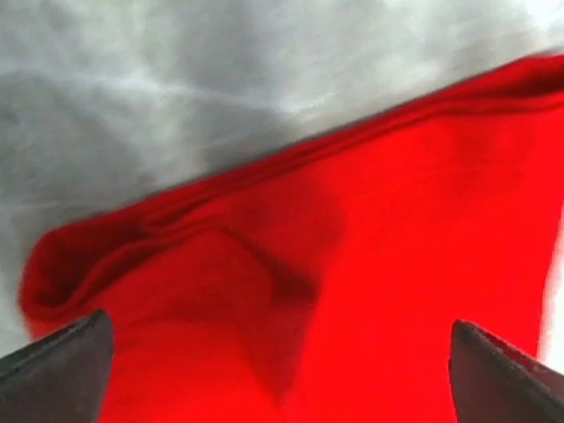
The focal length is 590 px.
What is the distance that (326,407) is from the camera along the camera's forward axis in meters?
0.243

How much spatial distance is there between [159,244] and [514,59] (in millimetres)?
128

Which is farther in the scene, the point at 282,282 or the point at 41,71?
the point at 282,282

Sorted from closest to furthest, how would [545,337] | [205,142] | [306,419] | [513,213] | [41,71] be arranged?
[41,71], [205,142], [513,213], [306,419], [545,337]

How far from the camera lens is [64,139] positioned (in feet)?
0.500

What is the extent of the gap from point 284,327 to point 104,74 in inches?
4.15

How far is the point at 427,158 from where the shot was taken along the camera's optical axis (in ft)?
0.632

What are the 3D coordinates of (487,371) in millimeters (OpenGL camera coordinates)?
(41, -32, -114)

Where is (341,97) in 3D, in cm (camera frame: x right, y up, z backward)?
(1.8, 3.3, -17.6)

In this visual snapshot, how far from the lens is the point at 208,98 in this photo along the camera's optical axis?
0.161 meters

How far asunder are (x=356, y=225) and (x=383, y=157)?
0.084ft

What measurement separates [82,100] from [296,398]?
0.142 meters

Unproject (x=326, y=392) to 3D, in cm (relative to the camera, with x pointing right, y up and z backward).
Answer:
(1.8, -7.4, -23.7)

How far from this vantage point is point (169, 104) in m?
0.158

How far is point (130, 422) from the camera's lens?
208mm

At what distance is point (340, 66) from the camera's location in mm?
171

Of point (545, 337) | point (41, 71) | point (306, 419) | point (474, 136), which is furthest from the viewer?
point (545, 337)

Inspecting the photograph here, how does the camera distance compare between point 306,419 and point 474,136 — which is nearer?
point 474,136

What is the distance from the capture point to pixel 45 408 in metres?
0.110

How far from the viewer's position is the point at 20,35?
137 mm

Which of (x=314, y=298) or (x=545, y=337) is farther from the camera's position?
(x=545, y=337)

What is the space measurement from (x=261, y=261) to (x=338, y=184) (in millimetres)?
35

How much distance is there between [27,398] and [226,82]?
0.094m
